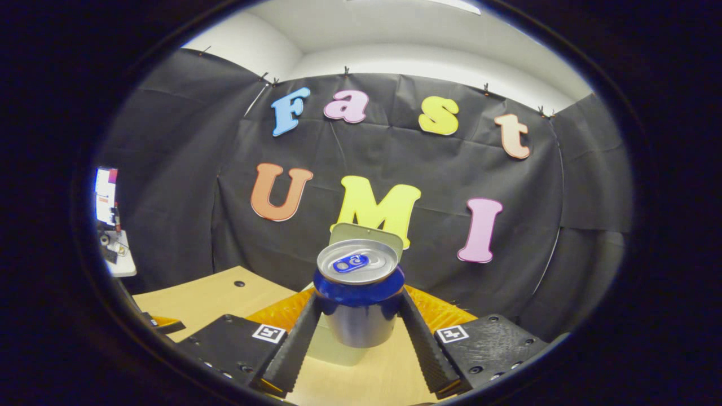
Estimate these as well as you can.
Question: Which one's further back, the blue-and-silver aluminium pop can at (357, 294) or the surface at (229, 222)?
A. the surface at (229, 222)
B. the blue-and-silver aluminium pop can at (357, 294)
Answer: A.

Question: Compute the norm of the vector from the blue-and-silver aluminium pop can at (357, 294) to the surface at (468, 92).
A. 163.4 cm
B. 106.5 cm
C. 250.7 cm
D. 69.4 cm
Answer: B.

Question: I'm wondering how far the surface at (386, 296) is from the surface at (229, 222).
A. 70.9 cm
B. 149.6 cm
C. 103.0 cm
Answer: C.

Question: Work out how far the surface at (237, 145) is from the camera's viewpoint.
A. 55.3 cm
B. 79.7 cm
Answer: B.

Question: camera to the surface at (468, 92) longer than camera to the surface at (386, 296)?
A. No
B. Yes
Answer: B.

Question: depth from camera for the surface at (447, 164)
A. 69.4 cm
B. 119.0 cm
C. 204.0 cm
Answer: A.

Question: The surface at (379, 182) is how far from the camera?
A. 153.8 cm
B. 108.0 cm
C. 75.8 cm
D. 53.3 cm
Answer: C.

Question: Depth estimate for the surface at (424, 213), please.
A. 71.1 cm
B. 140.1 cm
Answer: A.

